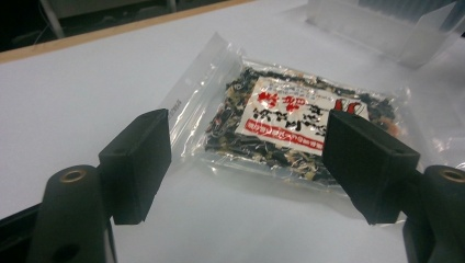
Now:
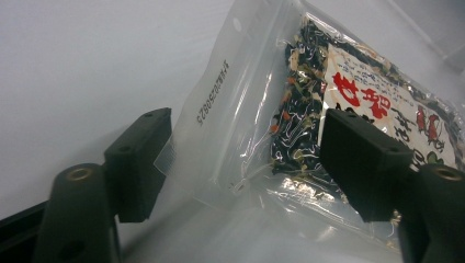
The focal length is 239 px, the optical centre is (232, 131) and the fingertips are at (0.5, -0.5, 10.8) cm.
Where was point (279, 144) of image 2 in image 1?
[210, 136]
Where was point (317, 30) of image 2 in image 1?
[250, 70]
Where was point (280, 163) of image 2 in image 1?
[210, 146]
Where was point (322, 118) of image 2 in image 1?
[244, 118]
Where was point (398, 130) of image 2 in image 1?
[307, 116]
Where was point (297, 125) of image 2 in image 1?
[224, 124]
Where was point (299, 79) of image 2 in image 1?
[231, 100]
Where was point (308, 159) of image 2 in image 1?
[228, 140]
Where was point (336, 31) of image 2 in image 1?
[268, 67]
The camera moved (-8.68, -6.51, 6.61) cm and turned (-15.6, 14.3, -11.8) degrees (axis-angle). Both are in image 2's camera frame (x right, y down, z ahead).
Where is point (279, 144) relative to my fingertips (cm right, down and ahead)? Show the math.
Same point in image 1: (210, 136)
Lens distortion: small
Without the rotation = (210, 136) rotated by (15.6, -14.3, 11.8) degrees = (152, 56)
Parallax in x = 152 - 279 = -127 px
Pixels from centre = 152 - 232 = -80 px
Depth = (focal length × move right - pixels from centre × move ahead) / parallax = (239 × (-8.68) - (-80) × 6.61) / (-127) = (-2074.52 - (-528.8)) / (-127) = -1545.72 / (-127) = 12.2 cm
Right of the camera = (x - centre x) × depth / focal length = (279 - 232) × 12.2 / 239 = 2.4 cm
Down from the camera = (y - centre y) × depth / focal length = (144 - 131) × 12.2 / 239 = 0.7 cm
From the fingertips = (right, down, depth) - fingertips = (2.4, 0.7, 12.2) - (0.5, -0.5, 10.8) = (1.9, 1.2, 1.4) cm
Is that point where the fingertips would close? maybe
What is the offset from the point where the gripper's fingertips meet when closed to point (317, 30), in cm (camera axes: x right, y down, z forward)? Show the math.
Same point in image 1: (250, 70)
Lens distortion: small
Without the rotation = (250, 70) rotated by (15.6, -14.3, 11.8) degrees = (210, -8)
Parallax in x = 210 - 317 = -107 px
Pixels from centre = 210 - 232 = -22 px
Depth = (focal length × move right - pixels from centre × move ahead) / parallax = (239 × (-8.68) - (-22) × 6.61) / (-107) = (-2074.52 - (-145.42)) / (-107) = -1929.1 / (-107) = 18.0 cm
Right of the camera = (x - centre x) × depth / focal length = (317 - 232) × 18.0 / 239 = 6.4 cm
Down from the camera = (y - centre y) × depth / focal length = (30 - 131) × 18.0 / 239 = -7.6 cm
From the fingertips = (right, down, depth) - fingertips = (6.4, -7.6, 18.0) - (0.5, -0.5, 10.8) = (5.9, -7.1, 7.2) cm
Is that point where the fingertips would close? no
